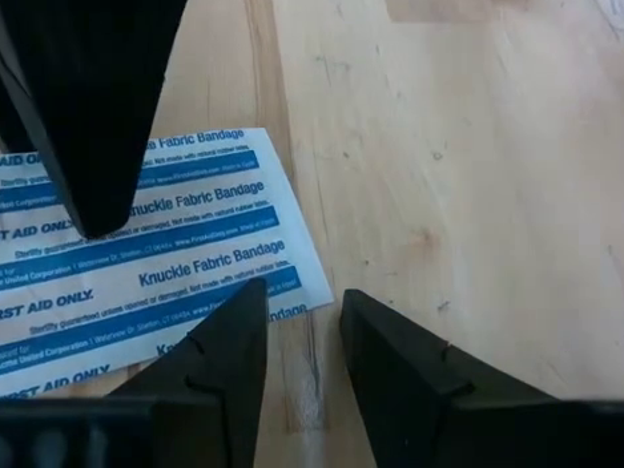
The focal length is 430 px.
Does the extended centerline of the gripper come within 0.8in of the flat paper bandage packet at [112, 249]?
No.

